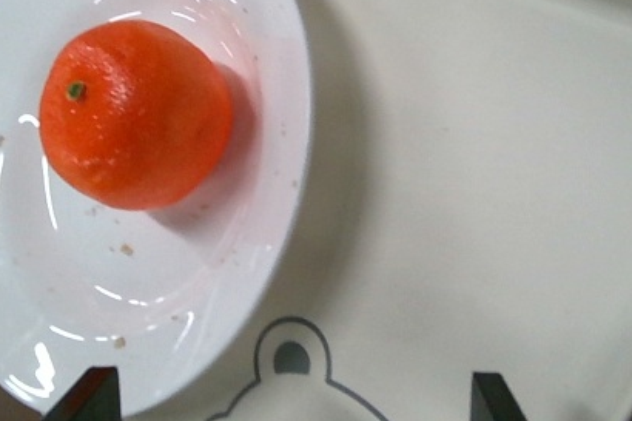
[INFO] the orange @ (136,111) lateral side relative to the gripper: Left.
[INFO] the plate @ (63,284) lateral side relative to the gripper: Left.
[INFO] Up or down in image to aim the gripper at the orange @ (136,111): Up.
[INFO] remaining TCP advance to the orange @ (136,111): 60 millimeters.
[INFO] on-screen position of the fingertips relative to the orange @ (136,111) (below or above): Below.
